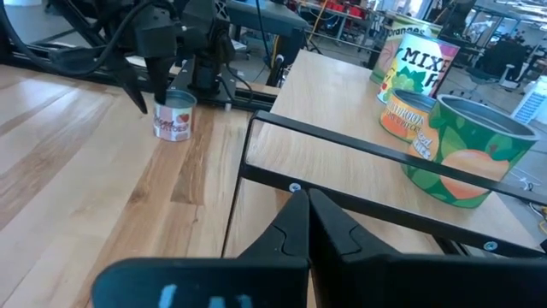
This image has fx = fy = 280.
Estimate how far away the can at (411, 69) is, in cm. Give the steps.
True size: about 6.0 cm
Endpoints: (393, 61), (439, 83)
Size in the image = sqrt((439 - 393)^2 + (83 - 61)^2) = 51 px
Distance = focal length * true size / size in the image = 280 * 6.0 / 51 = 32.9 cm
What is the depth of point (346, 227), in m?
0.07
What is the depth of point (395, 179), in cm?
20.2
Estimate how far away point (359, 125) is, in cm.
27.4
